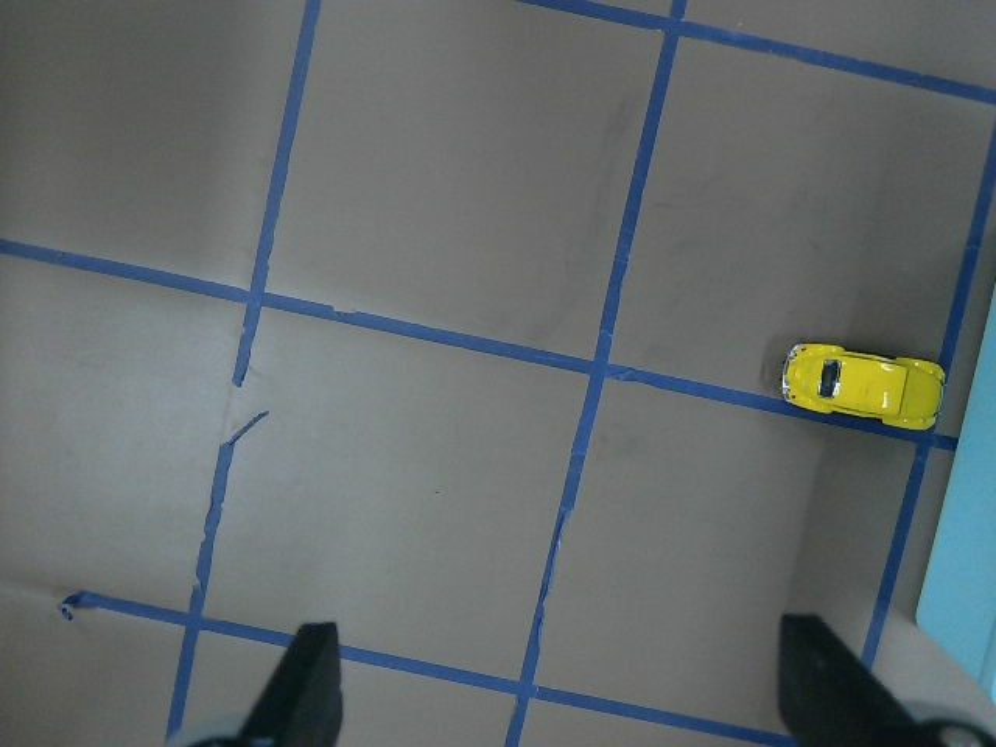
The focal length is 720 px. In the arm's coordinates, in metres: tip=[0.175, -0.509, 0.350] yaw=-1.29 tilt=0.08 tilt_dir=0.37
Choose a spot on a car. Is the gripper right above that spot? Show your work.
Car: at (828, 380)
Where the gripper would land: (524, 448)
Error right in the image ≈ 0.203 m
Error up in the image ≈ 0.046 m
Image right, in the arm's axes = (cos(yaw), sin(yaw)) = (cos(-1.29), sin(-1.29)) = (0.277, -0.961)
Image up, in the arm's axes = (-sin(yaw), cos(yaw)) = (0.961, 0.277)
Move = error right × image right + error up × image up = 0.203 × (0.277, -0.961) + 0.046 × (0.961, 0.277) = (0.100, -0.182) m
Target = tip + move = (0.175, -0.509) + (0.100, -0.182) = (0.275, -0.691) m
Length of the move = √(0.100² + (-0.182)²) = 0.208 m
Lined up (within 0.02 m)? 0.208 ≥ 0.02, so no
